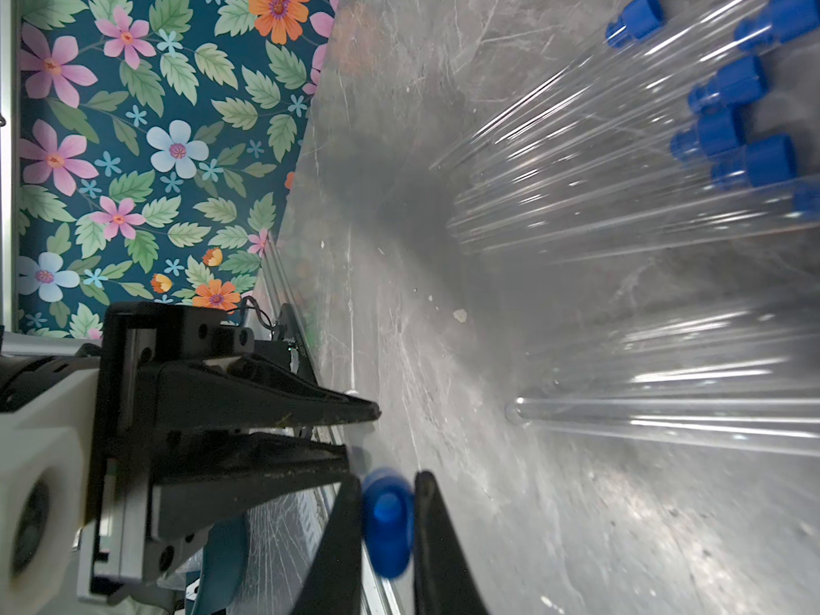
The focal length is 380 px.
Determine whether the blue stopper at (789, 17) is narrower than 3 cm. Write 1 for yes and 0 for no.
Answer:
1
